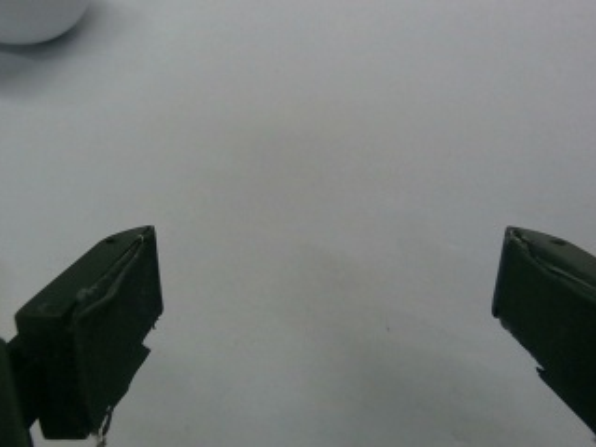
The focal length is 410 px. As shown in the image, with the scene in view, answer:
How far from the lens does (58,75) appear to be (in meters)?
0.211

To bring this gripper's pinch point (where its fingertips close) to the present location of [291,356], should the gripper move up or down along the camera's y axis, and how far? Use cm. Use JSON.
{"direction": "down", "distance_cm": 4.0}

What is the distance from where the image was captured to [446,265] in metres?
0.161

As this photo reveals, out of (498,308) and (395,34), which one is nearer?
(498,308)

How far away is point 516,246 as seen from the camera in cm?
8.5

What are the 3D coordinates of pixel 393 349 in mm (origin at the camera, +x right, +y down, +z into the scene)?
(34, 45, 144)

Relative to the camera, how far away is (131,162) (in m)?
0.183

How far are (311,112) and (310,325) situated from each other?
10.5 centimetres

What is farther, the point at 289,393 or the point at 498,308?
the point at 289,393

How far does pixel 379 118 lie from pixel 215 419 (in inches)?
5.88

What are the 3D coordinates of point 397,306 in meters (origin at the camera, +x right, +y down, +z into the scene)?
(0.037, 0.031, 0.152)

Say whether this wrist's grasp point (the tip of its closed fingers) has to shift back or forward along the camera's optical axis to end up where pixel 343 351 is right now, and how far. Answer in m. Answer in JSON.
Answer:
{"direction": "forward", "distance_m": 0.031}

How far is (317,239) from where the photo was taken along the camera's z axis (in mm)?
165

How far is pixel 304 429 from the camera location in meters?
0.131

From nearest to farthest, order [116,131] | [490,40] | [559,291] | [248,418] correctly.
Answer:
[559,291], [248,418], [116,131], [490,40]

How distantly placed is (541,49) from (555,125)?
0.188 ft

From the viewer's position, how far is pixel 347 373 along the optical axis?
0.458 ft

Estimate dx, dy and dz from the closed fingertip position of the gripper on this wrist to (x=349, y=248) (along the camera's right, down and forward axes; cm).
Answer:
(1.3, 0.4, 5.1)

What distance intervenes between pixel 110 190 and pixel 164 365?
3.20 inches

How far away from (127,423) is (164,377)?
1.8cm

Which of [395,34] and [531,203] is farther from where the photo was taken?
[395,34]

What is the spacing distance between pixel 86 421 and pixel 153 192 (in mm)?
122

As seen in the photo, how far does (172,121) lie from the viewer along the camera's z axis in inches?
7.69

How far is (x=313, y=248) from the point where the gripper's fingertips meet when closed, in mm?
50

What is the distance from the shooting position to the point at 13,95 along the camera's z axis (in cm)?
20.4

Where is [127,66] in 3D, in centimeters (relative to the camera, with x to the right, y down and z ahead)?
(-9.2, -8.5, 21.6)

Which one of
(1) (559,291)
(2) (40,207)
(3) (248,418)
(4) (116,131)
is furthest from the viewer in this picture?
(4) (116,131)
